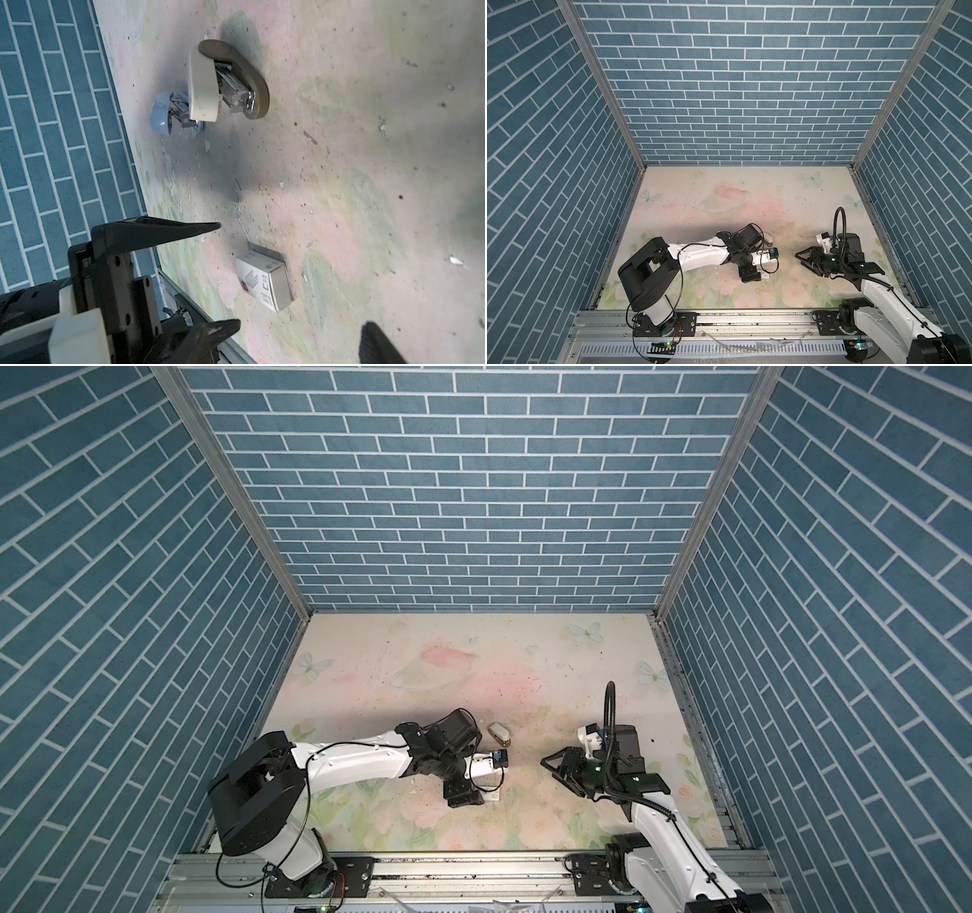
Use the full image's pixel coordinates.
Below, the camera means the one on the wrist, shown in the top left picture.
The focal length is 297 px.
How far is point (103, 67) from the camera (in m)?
0.760
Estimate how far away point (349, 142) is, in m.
0.146
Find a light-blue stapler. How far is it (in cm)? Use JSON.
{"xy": [161, 119], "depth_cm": 27.5}
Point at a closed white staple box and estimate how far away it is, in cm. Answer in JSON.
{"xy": [264, 281], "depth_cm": 22.3}
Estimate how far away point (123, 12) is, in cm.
47.7
